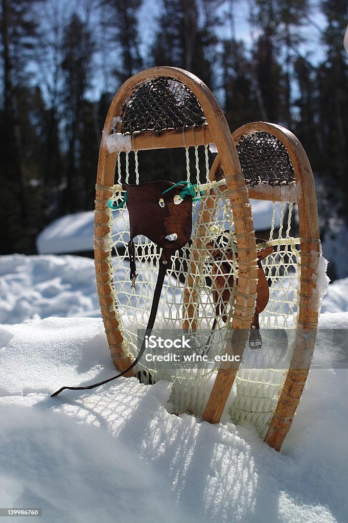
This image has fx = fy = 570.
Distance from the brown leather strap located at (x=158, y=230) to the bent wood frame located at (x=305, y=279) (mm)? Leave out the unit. 315
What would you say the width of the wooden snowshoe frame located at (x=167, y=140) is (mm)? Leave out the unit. 306
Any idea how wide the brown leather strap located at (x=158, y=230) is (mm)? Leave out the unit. 108
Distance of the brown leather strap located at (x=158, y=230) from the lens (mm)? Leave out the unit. 1179
